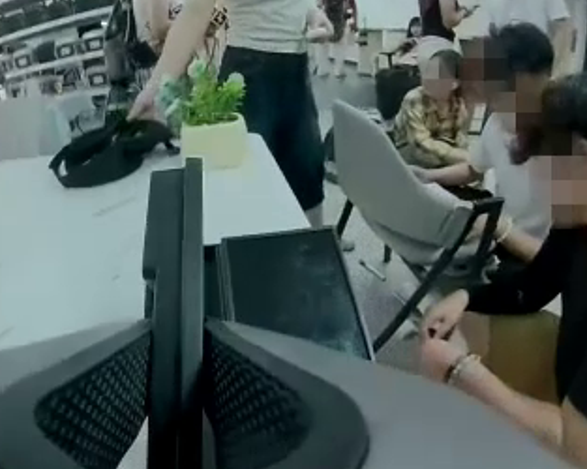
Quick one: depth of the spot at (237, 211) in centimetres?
roughly 38.3 centimetres
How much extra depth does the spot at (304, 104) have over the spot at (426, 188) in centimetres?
roughly 28.7 centimetres
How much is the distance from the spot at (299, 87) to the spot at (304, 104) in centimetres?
roughly 6.3 centimetres
